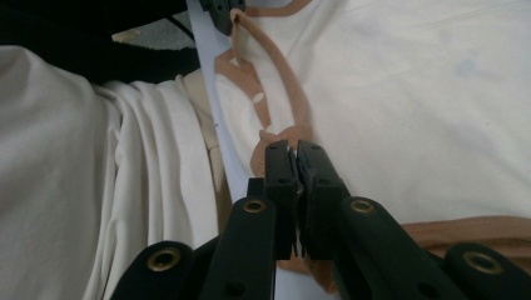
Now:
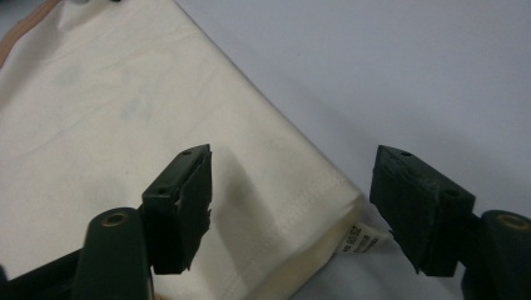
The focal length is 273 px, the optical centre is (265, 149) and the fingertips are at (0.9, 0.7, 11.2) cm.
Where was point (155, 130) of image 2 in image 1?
[509, 92]
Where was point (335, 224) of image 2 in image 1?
out of view
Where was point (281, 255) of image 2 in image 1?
out of view
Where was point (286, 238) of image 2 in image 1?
out of view
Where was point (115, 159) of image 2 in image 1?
[468, 109]
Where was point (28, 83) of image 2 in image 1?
[328, 26]
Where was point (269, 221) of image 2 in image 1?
out of view
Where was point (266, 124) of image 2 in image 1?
out of view
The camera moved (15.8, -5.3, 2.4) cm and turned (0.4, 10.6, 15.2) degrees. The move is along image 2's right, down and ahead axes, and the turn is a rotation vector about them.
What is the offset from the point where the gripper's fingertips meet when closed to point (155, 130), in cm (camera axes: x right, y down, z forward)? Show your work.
Same point in image 1: (509, 92)
Lens distortion: small
With the camera's turn undone = (509, 92) rotated by (-0.4, -10.6, -15.2) degrees = (411, 53)
Disparity in x = 411 - 155 = 256 px
Pixels from centre = 411 - 265 = 146 px
Depth = (focal length * move right - pixels from centre * move ahead) / disparity = (273 * 15.8 - 146 * 2.4) / 256 = (4313.4 - 350.4) / 256 = 3963 / 256 = 15.5 cm
Right of the camera = (x - centre x) * depth / focal length = (155 - 265) * 15.5 / 273 = -6.2 cm
Down from the camera = (y - centre y) * depth / focal length = (130 - 149) * 15.5 / 273 = -1.1 cm
From the fingertips = (right, down, depth) - fingertips = (-6.2, -1.1, 15.5) - (0.9, 0.7, 11.2) = (-7.1, -1.8, 4.3) cm
If I closed now, would that point be between the fingertips? no
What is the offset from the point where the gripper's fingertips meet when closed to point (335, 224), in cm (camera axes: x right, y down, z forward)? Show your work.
Same point in image 1: out of view, so can't triangulate
Estimated depth: about 10.1 cm
Right of the camera = (x - centre x) * depth / focal length = (335 - 265) * 10.1 / 273 = 2.6 cm
Down from the camera = (y - centre y) * depth / focal length = (224 - 149) * 10.1 / 273 = 2.8 cm
From the fingertips = (right, down, depth) - fingertips = (2.6, 2.8, 10.1) - (0.9, 0.7, 11.2) = (1.7, 2.1, -1.1) cm
If I closed now, would that point be between the fingertips? maybe
